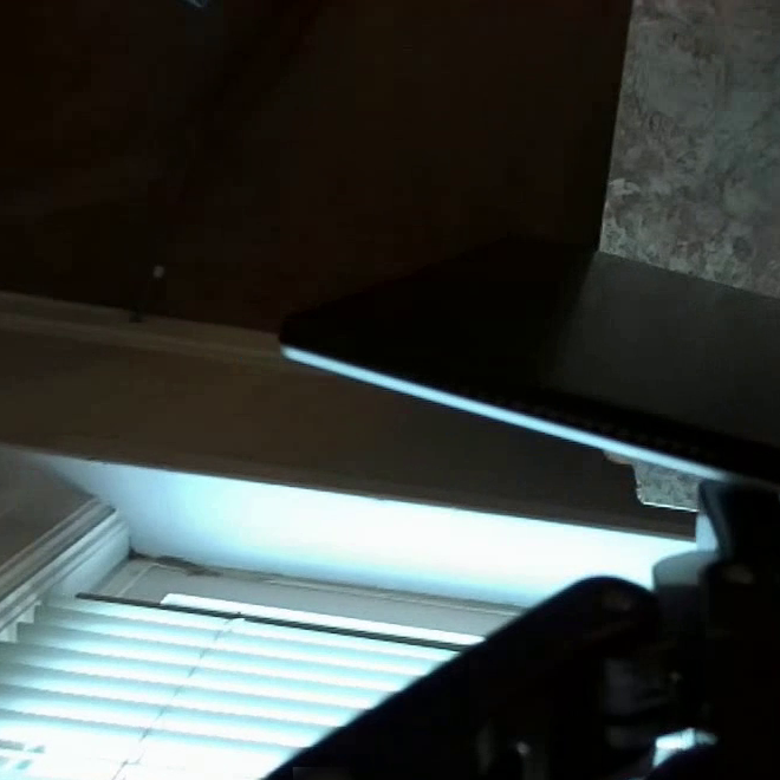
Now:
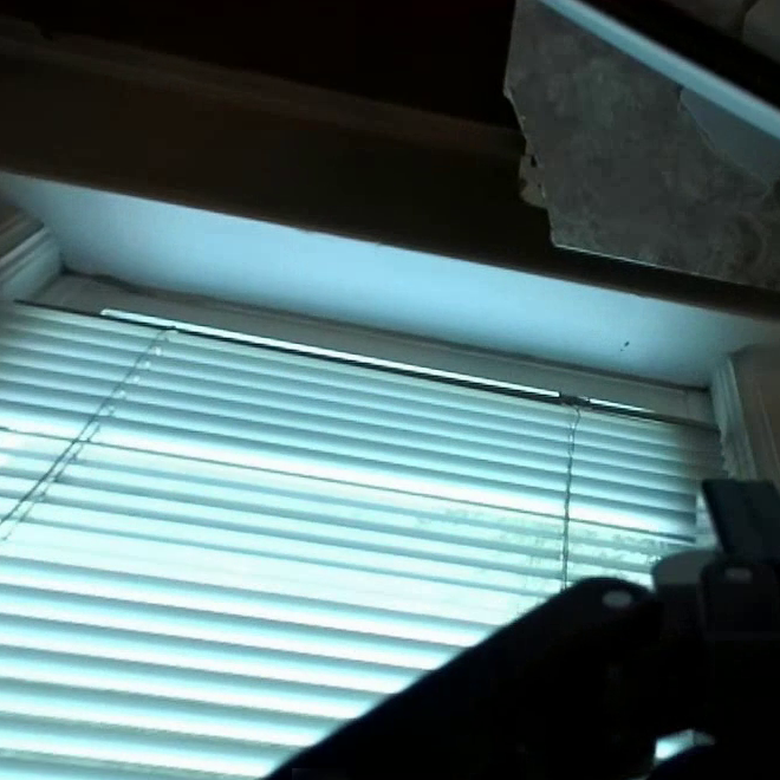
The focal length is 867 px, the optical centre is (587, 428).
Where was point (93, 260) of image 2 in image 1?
[161, 542]
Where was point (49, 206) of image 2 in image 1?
[120, 488]
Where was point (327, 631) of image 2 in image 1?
out of view
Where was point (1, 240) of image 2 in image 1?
[72, 528]
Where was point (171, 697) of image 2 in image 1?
out of view
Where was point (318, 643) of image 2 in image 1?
out of view
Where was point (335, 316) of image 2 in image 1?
[406, 586]
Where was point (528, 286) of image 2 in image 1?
[612, 545]
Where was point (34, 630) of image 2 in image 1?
out of view
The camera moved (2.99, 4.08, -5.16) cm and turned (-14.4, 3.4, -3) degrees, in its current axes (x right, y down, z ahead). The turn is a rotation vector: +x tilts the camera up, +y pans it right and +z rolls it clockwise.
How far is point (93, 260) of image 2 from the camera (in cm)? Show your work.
Match in image 1: (161, 542)
Lens distortion: small
Corrected for the turn = (161, 542) rotated by (14.4, -3.4, 3) degrees = (94, 298)
Shift in y = 298 − 260 = 38 px
Pixels from centre = 298 − 428 = -130 px
Depth = (focal length × move down − pixels from centre × move ahead) ÷ shift = (867 × 4.08 − (-130) × (-5.16)) ÷ 38 = (3537.36 − 670.8) ÷ 38 = 2866.56 ÷ 38 = 75.4 cm
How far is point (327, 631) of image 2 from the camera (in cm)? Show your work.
Match in image 1: out of view, so can't triangulate
Depth by eye ≈ 48.6 cm
